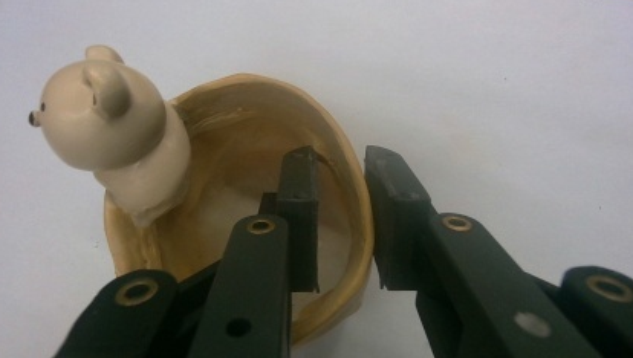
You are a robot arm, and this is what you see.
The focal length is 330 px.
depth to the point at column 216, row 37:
8.4 inches
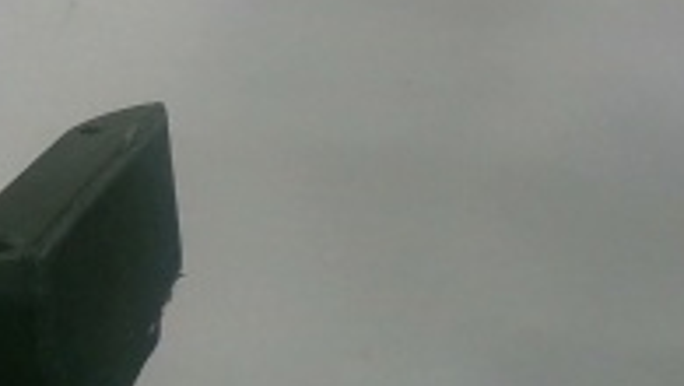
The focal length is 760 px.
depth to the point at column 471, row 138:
6.6 inches
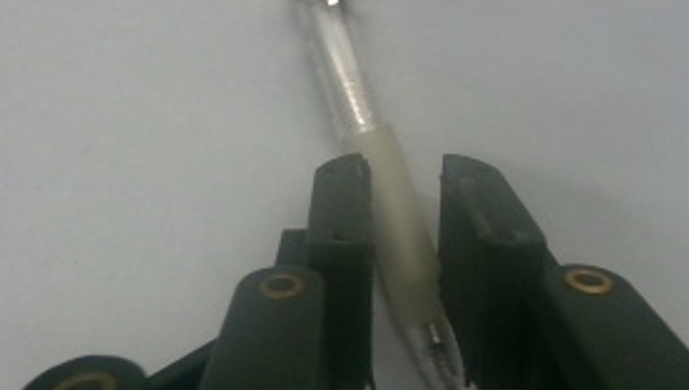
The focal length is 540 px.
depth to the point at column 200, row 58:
5.0 inches
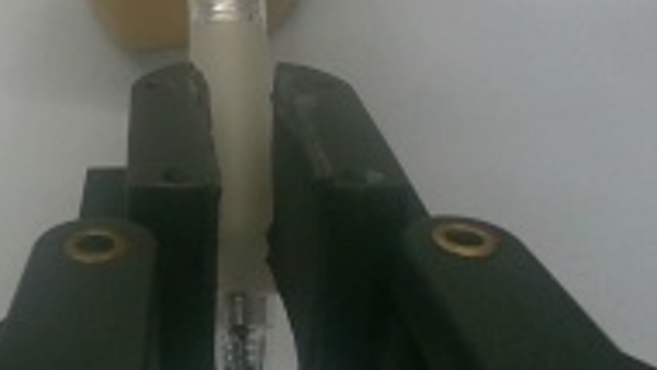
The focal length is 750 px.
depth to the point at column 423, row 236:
3.2 inches
